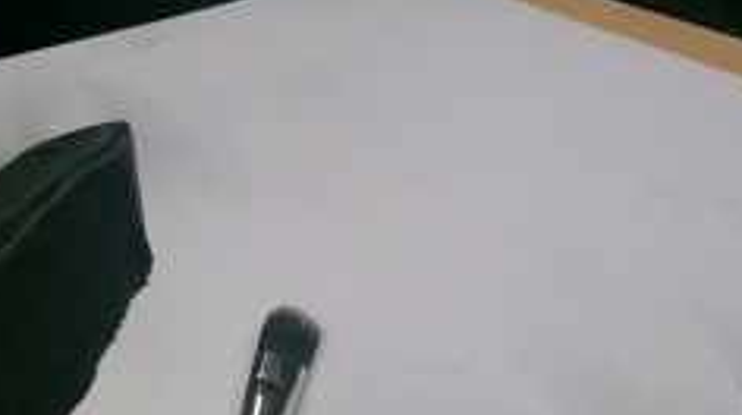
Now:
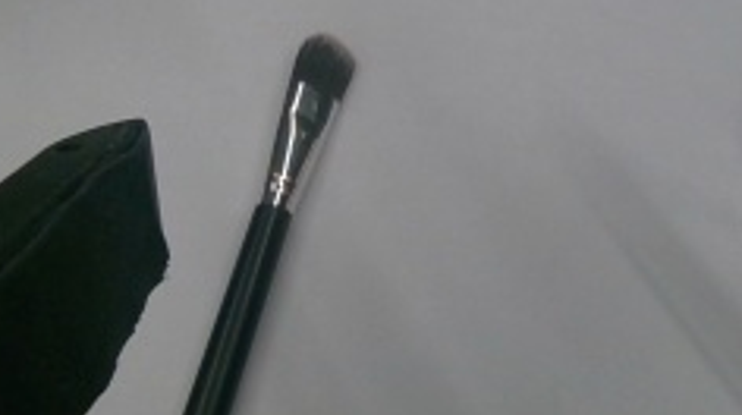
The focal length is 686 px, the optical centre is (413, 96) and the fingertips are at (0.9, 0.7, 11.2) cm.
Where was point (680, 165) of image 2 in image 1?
[656, 369]
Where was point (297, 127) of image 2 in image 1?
[264, 393]
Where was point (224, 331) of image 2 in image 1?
out of view
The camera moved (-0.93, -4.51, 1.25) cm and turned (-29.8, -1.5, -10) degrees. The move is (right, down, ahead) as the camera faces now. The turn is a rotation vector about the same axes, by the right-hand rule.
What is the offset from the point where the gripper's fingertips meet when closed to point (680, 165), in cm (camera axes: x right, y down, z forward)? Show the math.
Same point in image 1: (656, 369)
Lens distortion: small
With the camera's turn undone = (656, 369) rotated by (29.8, 1.5, 10) degrees = (640, 37)
Shift in y = 37 − 165 = -128 px
Pixels from centre = 37 − 96 = -59 px
Depth = (focal length × move down − pixels from centre × move ahead) / shift = (686 × (-4.51) − (-59) × 1.25) / (-128) = (-3093.86 − (-73.75)) / (-128) = -3020.11 / (-128) = 23.6 cm
Right of the camera = (x − centre x) × depth / focal length = (680 − 413) × 23.6 / 686 = 9.2 cm
Down from the camera = (y − centre y) × depth / focal length = (165 − 96) × 23.6 / 686 = 2.4 cm
From the fingertips = (right, down, depth) − fingertips = (9.2, 2.4, 23.6) − (0.9, 0.7, 11.2) = (8.3, 1.7, 12.4) cm
Would the fingertips close on that exact spot? no
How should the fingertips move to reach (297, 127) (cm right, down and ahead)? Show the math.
Same point in image 1: (264, 393)
Lens distortion: small
With the camera's turn undone = (264, 393) rotated by (29.8, 1.5, 10) degrees = (277, -6)
Shift in y = -6 − 127 = -133 px
Pixels from centre = -6 − 96 = -102 px
Depth = (focal length × move down − pixels from centre × move ahead) / shift = (686 × (-4.51) − (-102) × 1.25) / (-133) = (-3093.86 − (-127.5)) / (-133) = -2966.36 / (-133) = 22.3 cm
Right of the camera = (x − centre x) × depth / focal length = (297 − 413) × 22.3 / 686 = -3.8 cm
Down from the camera = (y − centre y) × depth / focal length = (127 − 96) × 22.3 / 686 = 1.0 cm
From the fingertips = (right, down, depth) − fingertips = (-3.8, 1.0, 22.3) − (0.9, 0.7, 11.2) = (-4.7, 0.3, 11.1) cm
Would the fingertips close on that exact spot? no
